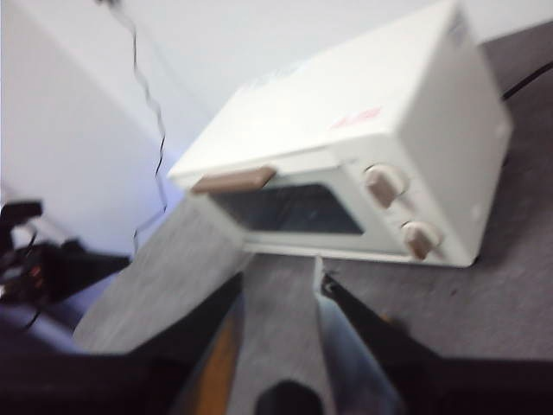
| end effector tip to the handle located at (244,181) distance | 271mm |
